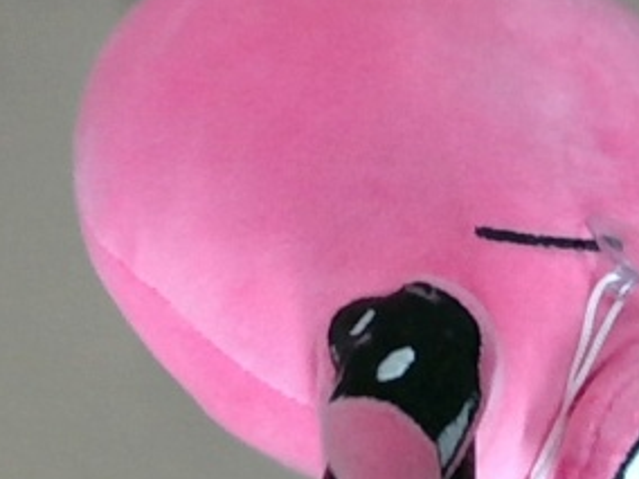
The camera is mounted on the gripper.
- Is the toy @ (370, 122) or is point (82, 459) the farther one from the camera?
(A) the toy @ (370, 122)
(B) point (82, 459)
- (B)
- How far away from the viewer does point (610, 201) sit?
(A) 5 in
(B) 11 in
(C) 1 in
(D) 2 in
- (B)
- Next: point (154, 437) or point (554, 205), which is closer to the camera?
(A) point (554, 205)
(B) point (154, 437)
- (A)
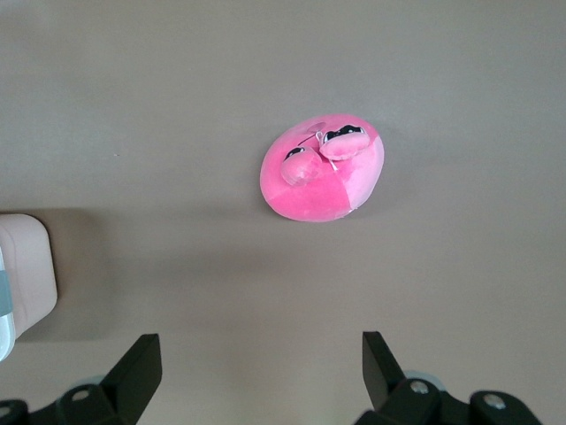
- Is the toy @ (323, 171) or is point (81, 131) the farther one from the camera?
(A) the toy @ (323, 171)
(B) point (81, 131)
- (B)
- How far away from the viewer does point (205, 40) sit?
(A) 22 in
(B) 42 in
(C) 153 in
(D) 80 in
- (A)
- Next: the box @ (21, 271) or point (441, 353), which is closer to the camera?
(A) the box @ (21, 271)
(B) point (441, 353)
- (A)
